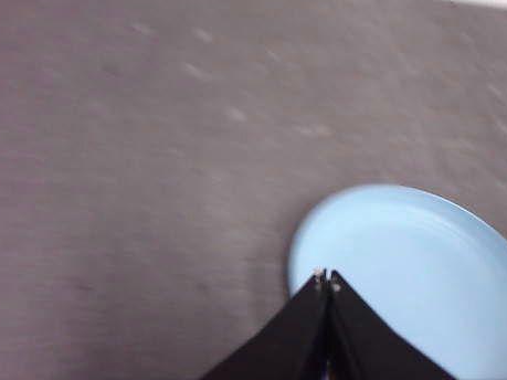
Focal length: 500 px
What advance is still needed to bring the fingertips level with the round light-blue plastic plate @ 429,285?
8.8in ahead.

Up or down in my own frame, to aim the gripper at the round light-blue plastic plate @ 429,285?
It's down in the gripper's frame.

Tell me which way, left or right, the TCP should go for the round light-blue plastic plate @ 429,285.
Right, as far as I can tell.

